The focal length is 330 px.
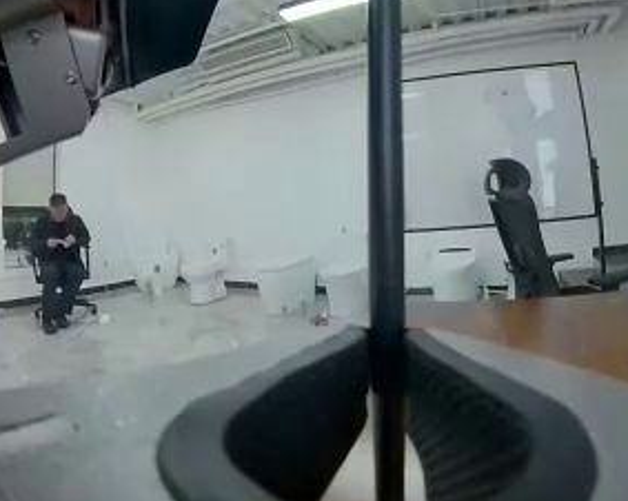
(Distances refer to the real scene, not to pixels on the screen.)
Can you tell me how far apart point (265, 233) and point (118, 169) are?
8.332 ft

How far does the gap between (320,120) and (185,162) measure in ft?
7.153

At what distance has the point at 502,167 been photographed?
1.220m

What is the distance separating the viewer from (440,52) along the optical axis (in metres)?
2.855

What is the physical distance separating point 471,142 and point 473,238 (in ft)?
5.294

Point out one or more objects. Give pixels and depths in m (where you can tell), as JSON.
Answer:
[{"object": "person", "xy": [56, 258]}, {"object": "thin black lamp pole", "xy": [382, 154], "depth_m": 0.097}]

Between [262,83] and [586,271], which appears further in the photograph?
[262,83]

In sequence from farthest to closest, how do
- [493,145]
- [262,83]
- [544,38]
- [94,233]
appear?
[94,233]
[262,83]
[544,38]
[493,145]

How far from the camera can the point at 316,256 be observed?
3879 mm

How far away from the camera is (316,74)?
3527mm

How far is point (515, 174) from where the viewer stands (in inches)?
45.62

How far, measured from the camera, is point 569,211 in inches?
58.83

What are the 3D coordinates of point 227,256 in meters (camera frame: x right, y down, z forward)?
(-1.082, 0.086, 4.315)

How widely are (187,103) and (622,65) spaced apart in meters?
5.262

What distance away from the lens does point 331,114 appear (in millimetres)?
3540

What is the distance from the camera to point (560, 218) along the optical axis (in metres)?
1.525

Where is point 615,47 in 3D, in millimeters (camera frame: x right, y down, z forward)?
(2953, -1886, 2028)

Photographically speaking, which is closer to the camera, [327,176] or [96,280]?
[327,176]
